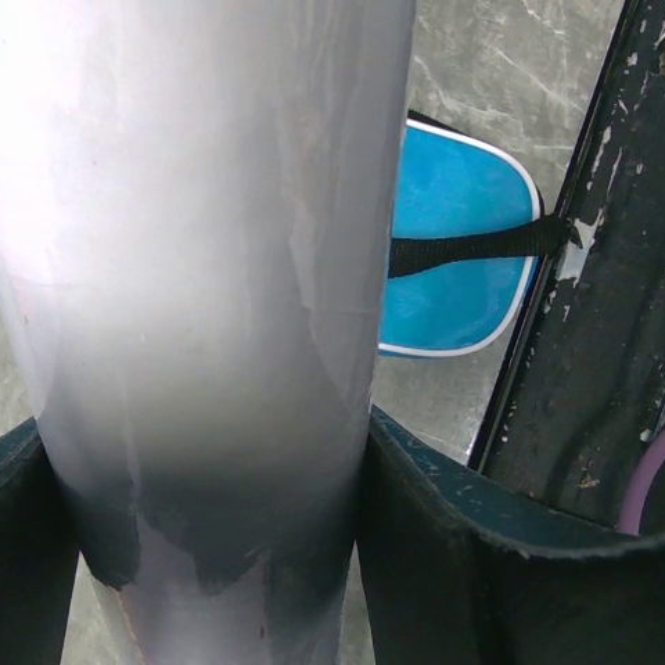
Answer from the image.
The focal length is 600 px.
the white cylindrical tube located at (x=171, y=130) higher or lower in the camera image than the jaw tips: Higher.
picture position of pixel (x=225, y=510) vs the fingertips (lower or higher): Lower.
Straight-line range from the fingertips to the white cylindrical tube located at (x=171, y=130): 4 inches.
